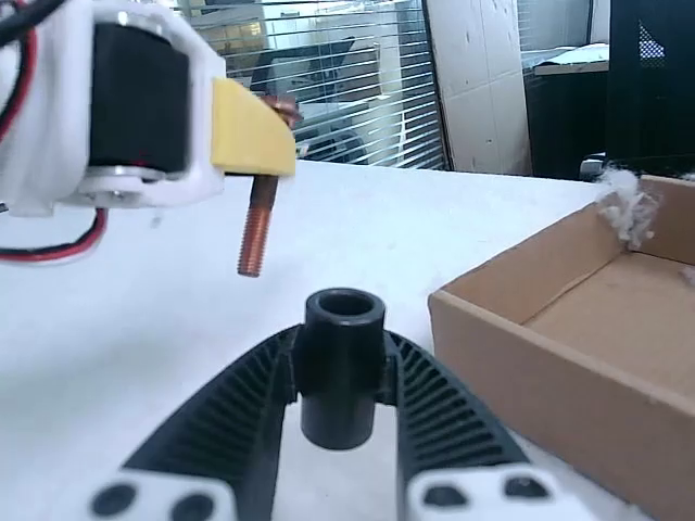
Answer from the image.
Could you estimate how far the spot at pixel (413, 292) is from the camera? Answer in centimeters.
about 26.2 centimeters
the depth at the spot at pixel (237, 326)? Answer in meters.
about 0.260 meters
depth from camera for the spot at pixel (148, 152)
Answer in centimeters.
about 11.7 centimeters
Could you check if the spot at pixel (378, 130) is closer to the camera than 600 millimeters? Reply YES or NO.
NO
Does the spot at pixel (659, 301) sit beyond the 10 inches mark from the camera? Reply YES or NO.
NO
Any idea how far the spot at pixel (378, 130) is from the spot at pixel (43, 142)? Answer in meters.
about 0.985 meters
